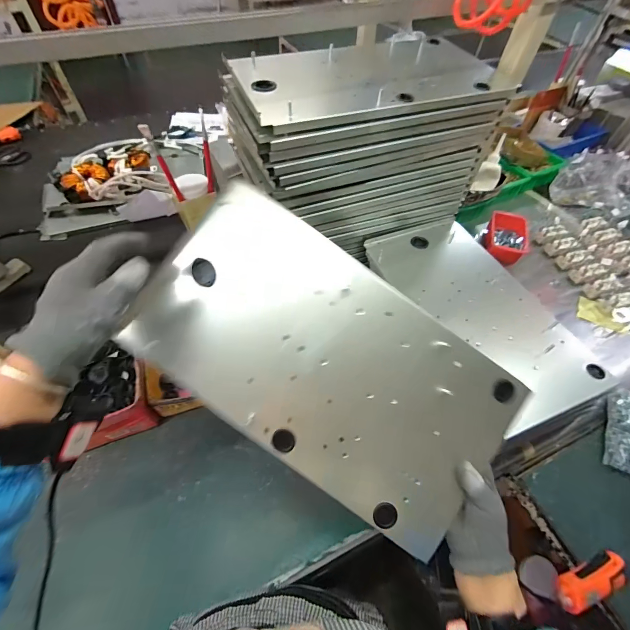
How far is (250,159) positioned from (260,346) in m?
0.39

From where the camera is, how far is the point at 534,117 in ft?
4.03

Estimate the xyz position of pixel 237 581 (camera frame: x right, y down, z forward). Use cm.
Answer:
(-12.2, 42.2, 51.5)

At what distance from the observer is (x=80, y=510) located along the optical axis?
53.6cm

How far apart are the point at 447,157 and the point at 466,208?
0.32 metres

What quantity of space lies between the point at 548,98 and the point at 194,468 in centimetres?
165.0

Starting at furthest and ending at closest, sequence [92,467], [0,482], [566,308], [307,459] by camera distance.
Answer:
[566,308] → [92,467] → [307,459] → [0,482]

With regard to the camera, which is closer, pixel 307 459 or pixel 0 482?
pixel 0 482

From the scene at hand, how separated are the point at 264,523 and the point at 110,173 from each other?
105.1cm

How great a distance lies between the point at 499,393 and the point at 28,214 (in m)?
1.43

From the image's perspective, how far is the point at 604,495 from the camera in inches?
23.10

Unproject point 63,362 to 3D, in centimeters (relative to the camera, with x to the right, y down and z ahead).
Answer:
(-21.4, 4.1, 27.8)

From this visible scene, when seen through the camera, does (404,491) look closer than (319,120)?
Yes

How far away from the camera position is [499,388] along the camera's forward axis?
0.42 m

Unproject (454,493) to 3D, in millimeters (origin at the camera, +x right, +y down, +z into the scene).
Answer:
(175, 223, 408)

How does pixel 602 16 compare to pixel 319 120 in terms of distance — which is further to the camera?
pixel 602 16

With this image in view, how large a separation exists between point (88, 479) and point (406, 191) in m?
0.84

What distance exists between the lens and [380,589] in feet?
3.36

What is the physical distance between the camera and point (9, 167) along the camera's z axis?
1.09 m

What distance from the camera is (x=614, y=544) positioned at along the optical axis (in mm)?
530

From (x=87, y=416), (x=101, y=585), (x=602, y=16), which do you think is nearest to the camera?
(x=87, y=416)

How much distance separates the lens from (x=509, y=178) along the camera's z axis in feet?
3.63

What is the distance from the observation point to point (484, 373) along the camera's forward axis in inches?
16.57
